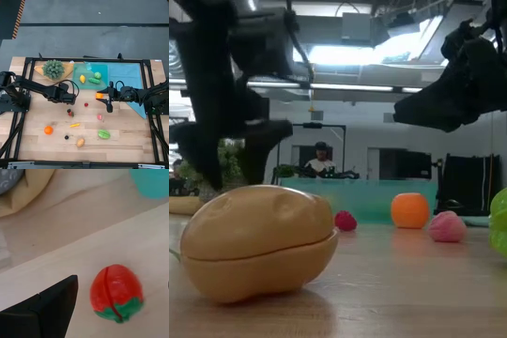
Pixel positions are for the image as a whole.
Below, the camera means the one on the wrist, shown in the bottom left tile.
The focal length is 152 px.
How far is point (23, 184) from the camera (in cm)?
15.3
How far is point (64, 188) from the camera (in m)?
0.171
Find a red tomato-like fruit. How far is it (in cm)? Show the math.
Position in the image: (116, 293)
Edge pixels: (95, 313), (136, 276)
Span in pixels = sqrt((136 - 95)**2 + (313 - 276)**2) = 55 px
True span ~ 4.6 cm
Depth = focal length * true span / span in pixels = 152 * 4.6 / 55 = 12.7 cm
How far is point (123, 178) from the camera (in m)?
0.168
